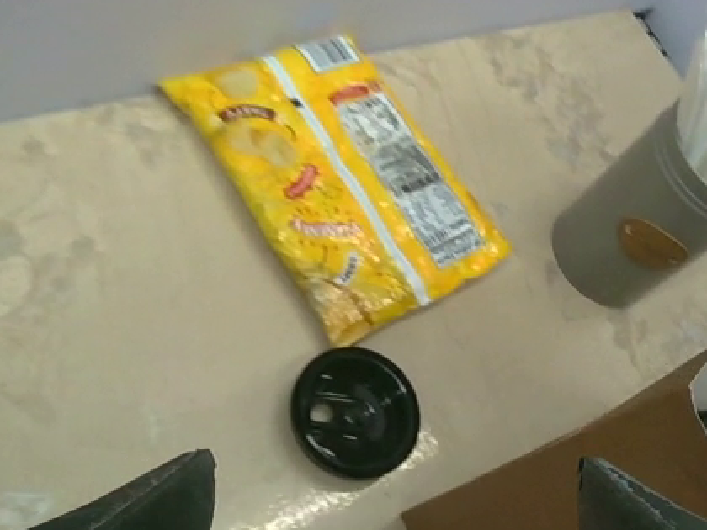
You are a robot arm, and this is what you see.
Question: Would the black lid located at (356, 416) need to be moved right to sit directly in line with the unmoving gripper?
Answer: Yes

Question: Is the yellow packet farther than 0.5 m from the gripper's fingertips by straight-line distance?
Answer: No

Question: Measured from the yellow packet, is the black lid up or down in the camera frame?
Answer: Down

